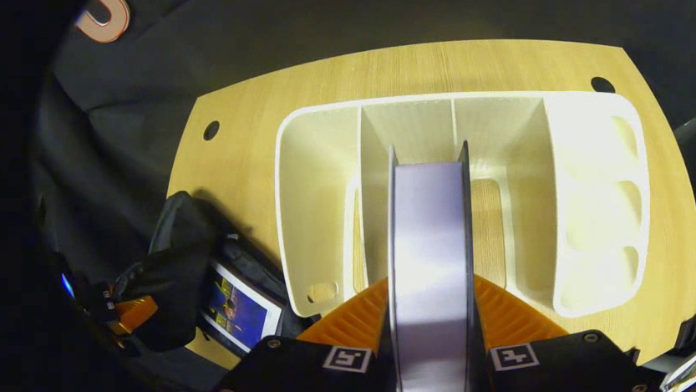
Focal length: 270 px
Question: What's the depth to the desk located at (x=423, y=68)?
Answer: Seen from the camera, the desk located at (x=423, y=68) lies at a depth of 40.4 cm.

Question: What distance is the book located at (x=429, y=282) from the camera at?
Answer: The book located at (x=429, y=282) lies at roughly 11.5 cm from the camera.

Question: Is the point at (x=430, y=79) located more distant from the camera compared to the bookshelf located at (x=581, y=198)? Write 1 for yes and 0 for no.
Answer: 1

